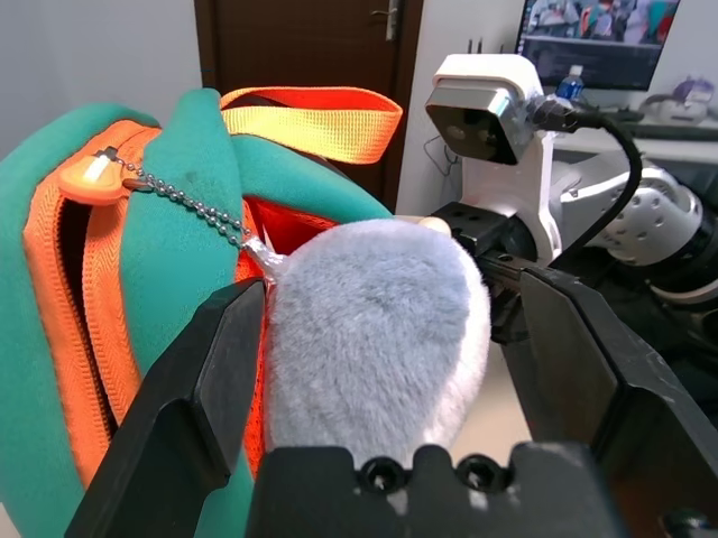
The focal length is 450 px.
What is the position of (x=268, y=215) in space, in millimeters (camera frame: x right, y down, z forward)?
(-30, -19, 145)

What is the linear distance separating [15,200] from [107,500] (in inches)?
3.88

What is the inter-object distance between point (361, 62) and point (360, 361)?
7.289 feet

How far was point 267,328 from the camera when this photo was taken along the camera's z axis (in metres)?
0.12

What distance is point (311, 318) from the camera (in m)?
0.12

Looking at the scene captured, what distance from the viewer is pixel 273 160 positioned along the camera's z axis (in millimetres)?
148

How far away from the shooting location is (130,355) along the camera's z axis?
0.11m

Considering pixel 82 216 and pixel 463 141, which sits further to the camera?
pixel 463 141

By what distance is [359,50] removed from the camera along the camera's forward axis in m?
2.06

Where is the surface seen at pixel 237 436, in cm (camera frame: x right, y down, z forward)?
(-2.6, 3.4, 9.3)

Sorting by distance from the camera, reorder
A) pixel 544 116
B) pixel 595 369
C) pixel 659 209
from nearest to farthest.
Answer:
pixel 595 369, pixel 544 116, pixel 659 209

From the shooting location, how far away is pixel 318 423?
0.359 ft

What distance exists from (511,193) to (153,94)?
2.38m

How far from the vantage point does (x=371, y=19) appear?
6.516 ft

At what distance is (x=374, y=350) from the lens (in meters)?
0.11

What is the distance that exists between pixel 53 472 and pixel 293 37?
224.3cm

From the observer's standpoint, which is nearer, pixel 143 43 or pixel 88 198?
pixel 88 198

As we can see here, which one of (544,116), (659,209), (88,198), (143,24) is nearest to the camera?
(88,198)

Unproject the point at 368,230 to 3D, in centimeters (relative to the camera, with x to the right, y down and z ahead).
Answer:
(0.2, -1.2, 12.9)

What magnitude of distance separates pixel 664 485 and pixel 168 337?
0.11m

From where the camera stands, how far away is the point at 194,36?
2.03m

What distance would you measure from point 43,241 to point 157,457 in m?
0.08

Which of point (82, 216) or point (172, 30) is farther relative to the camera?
point (172, 30)
